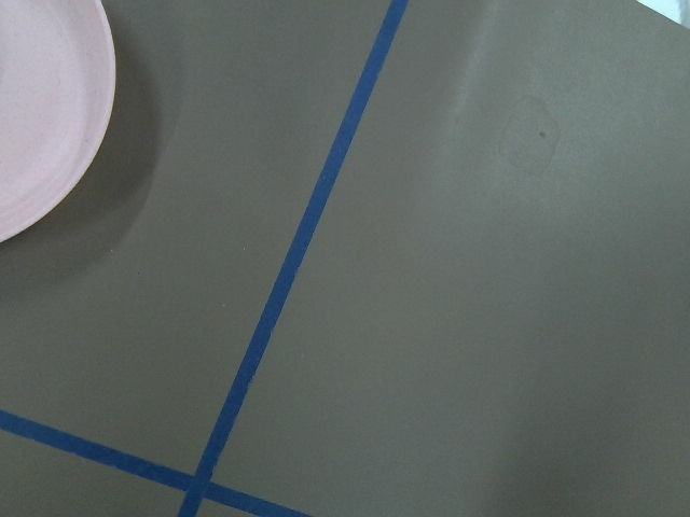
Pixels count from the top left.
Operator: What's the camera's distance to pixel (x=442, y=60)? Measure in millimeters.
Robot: Roughly 320 millimeters from the viewpoint.
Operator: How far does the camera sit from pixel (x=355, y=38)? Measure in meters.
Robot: About 0.311 meters.
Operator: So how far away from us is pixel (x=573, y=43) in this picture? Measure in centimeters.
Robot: Pixel (x=573, y=43) sits about 33.4 centimeters away.
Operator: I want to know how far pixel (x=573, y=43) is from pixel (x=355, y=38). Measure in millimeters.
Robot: My estimate is 148 millimeters.
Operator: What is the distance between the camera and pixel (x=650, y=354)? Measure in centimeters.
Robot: The depth is 34.0 centimeters.
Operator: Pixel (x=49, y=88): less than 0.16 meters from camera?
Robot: no
